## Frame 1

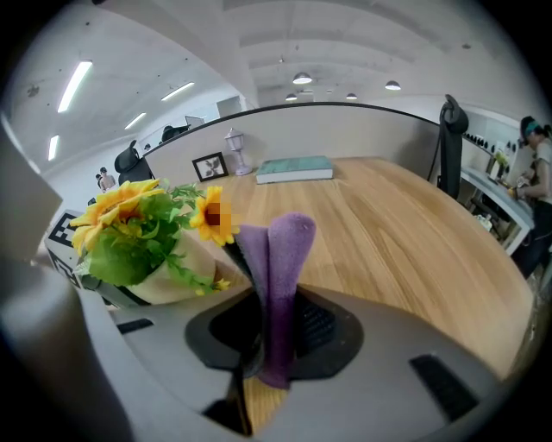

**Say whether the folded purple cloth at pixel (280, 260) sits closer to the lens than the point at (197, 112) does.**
Yes

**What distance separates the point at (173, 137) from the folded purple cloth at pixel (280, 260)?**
29.0 inches

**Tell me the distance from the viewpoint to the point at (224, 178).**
21.2 inches

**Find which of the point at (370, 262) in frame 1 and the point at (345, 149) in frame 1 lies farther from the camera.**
The point at (345, 149) in frame 1

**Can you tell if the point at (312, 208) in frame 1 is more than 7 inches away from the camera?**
Yes

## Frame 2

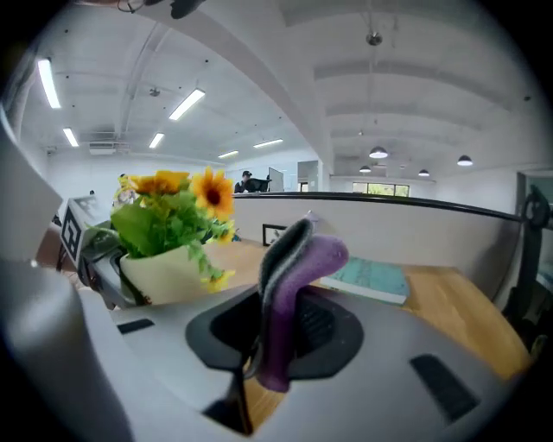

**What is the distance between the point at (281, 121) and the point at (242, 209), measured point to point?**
166.2 inches

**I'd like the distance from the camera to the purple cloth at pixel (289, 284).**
3.3 inches

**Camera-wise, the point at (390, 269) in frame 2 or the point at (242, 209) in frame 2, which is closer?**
The point at (390, 269) in frame 2

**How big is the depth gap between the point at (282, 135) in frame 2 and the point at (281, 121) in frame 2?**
30.1 inches

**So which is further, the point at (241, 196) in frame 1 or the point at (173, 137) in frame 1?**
The point at (173, 137) in frame 1

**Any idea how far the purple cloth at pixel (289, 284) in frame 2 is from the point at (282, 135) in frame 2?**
209.3 inches

